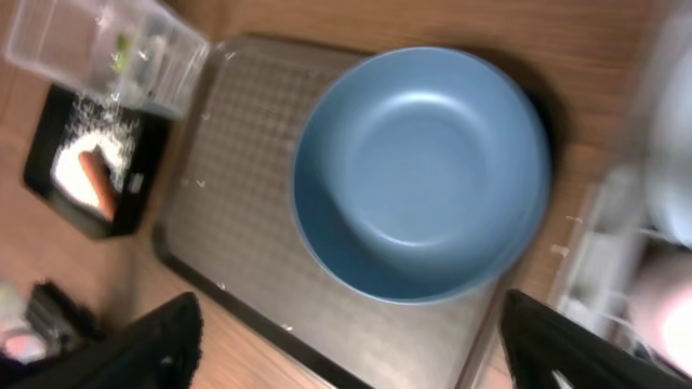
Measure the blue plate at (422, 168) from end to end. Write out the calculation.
Physical size ≈ 20.2 cm
Edges: (293, 175), (549, 175)
Apparent size = 549 - 293 = 256 px
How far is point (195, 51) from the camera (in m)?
0.431
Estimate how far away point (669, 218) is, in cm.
16.6
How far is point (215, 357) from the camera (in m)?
0.398
